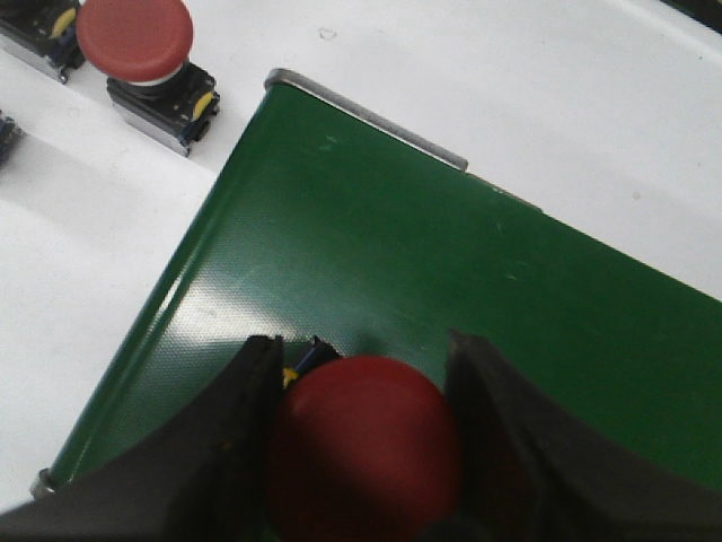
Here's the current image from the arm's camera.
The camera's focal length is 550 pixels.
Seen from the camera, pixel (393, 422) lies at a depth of 4.0 inches.
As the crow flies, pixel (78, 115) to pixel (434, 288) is 7.3 inches.
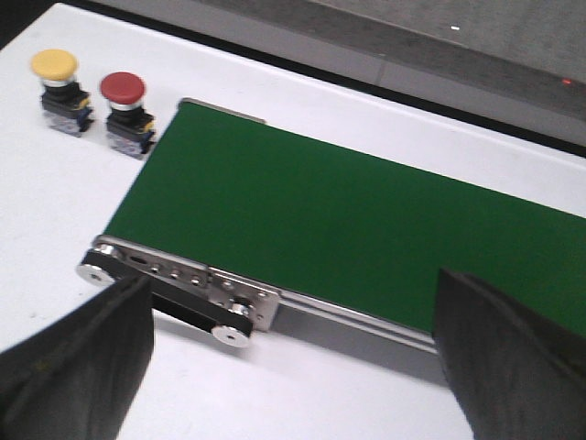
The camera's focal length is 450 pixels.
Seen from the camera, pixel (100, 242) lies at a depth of 11.9 inches.
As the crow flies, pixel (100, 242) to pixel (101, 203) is 4.4 inches.
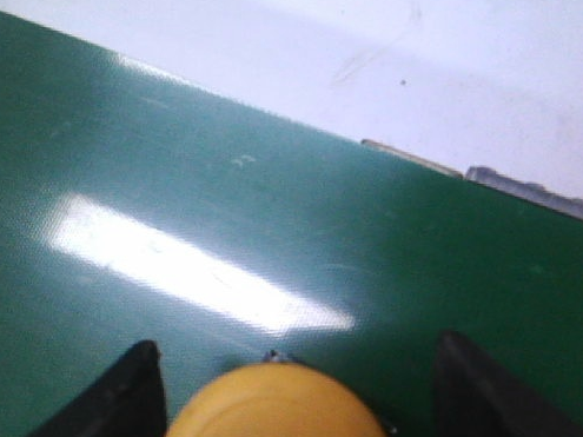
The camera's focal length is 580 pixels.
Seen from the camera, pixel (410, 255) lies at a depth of 6.6 inches.
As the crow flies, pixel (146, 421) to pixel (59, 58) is 5.3 inches.
